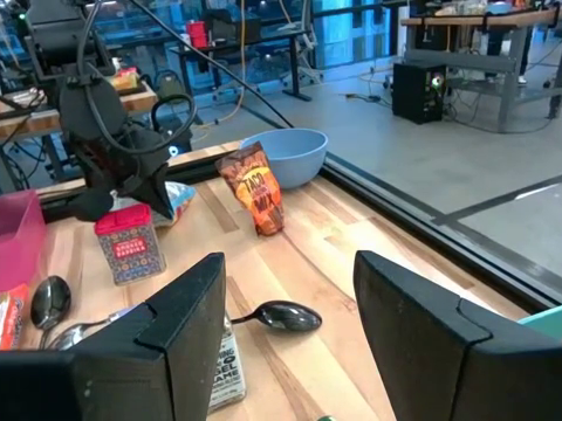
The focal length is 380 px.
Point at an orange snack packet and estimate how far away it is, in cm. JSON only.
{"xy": [244, 168], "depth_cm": 51.0}
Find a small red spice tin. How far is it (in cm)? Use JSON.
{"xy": [124, 228], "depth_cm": 44.3}
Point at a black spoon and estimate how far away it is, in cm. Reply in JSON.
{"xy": [50, 299], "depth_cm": 42.5}
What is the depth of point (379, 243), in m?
0.48
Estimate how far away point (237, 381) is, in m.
0.30
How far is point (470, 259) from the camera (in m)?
0.41
